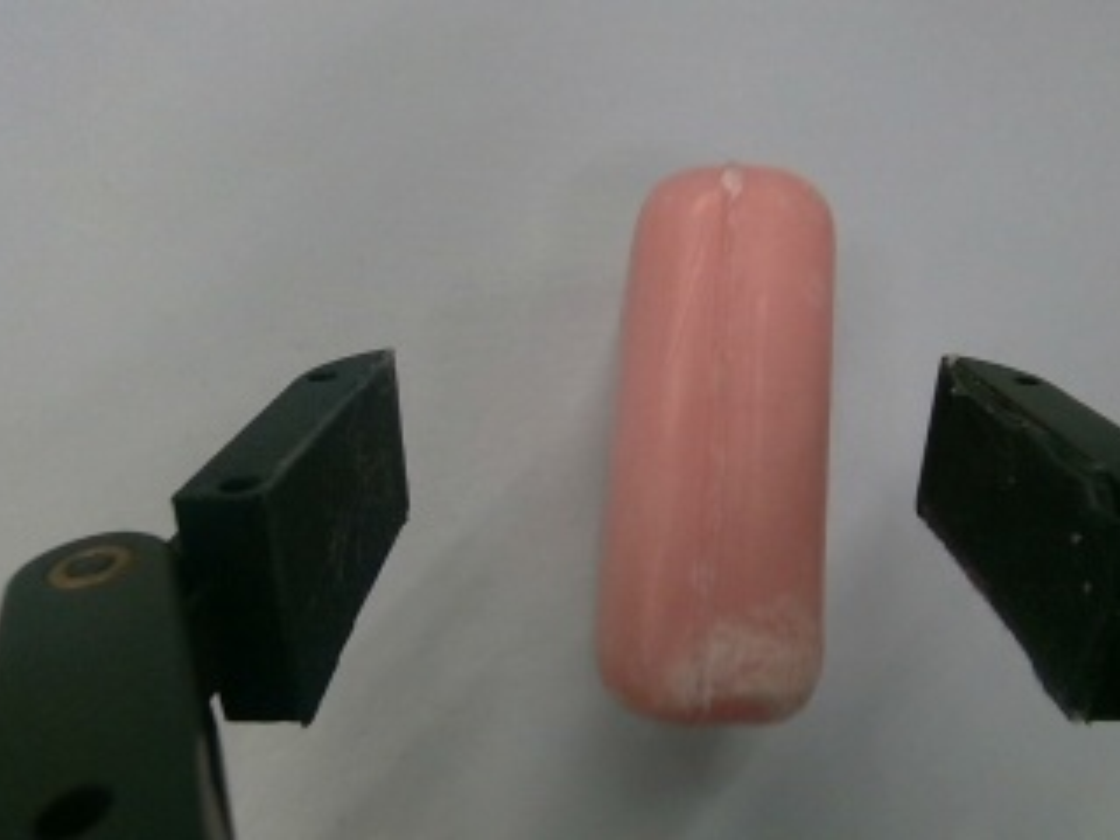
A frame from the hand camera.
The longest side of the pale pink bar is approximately 7 centimetres.
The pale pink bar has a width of 3 centimetres.
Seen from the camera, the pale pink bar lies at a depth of 10 centimetres.
